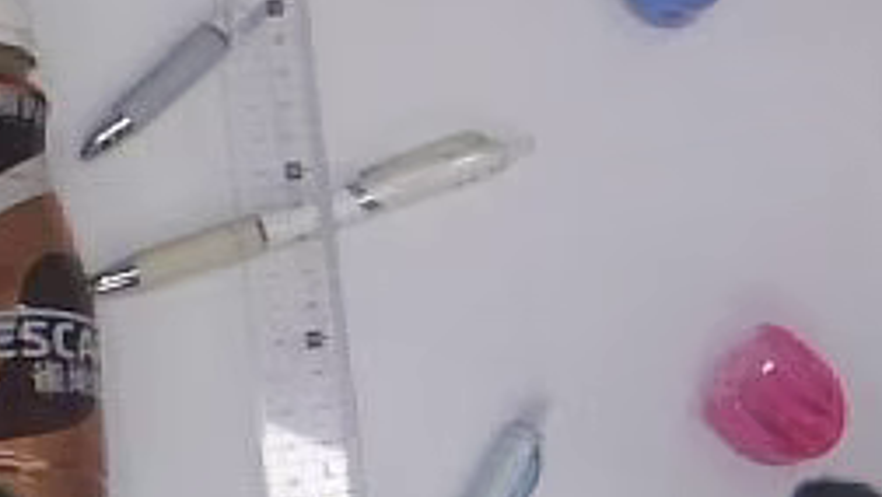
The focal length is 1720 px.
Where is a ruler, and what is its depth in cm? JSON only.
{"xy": [295, 316], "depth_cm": 49.8}
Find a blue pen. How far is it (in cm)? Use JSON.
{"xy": [505, 477], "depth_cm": 50.0}
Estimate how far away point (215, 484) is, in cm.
48.3
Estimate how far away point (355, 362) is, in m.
0.505
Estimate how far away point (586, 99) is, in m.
0.550
